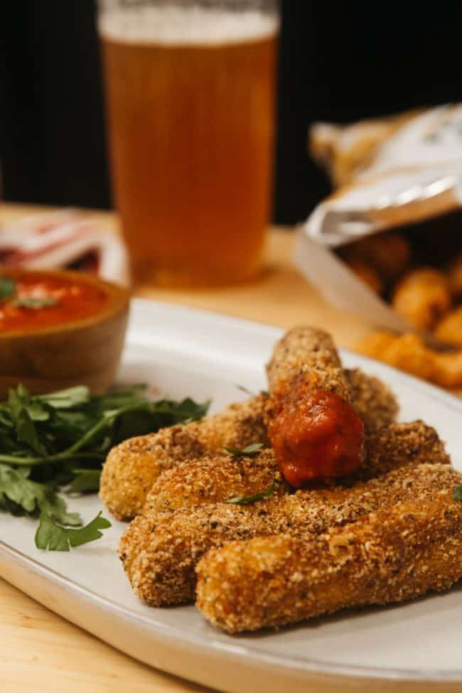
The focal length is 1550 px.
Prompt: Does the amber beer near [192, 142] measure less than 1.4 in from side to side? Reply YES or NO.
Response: NO

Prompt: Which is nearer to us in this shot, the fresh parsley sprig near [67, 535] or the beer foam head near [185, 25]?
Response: the fresh parsley sprig

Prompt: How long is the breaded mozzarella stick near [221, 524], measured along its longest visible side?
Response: approximately 3.5 in

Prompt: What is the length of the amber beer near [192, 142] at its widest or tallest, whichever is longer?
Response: approximately 4.7 in

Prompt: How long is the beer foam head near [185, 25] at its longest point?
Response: approximately 3.0 in

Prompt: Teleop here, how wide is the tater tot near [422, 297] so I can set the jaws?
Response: approximately 0.9 in

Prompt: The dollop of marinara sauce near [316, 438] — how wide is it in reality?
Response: approximately 1.0 in

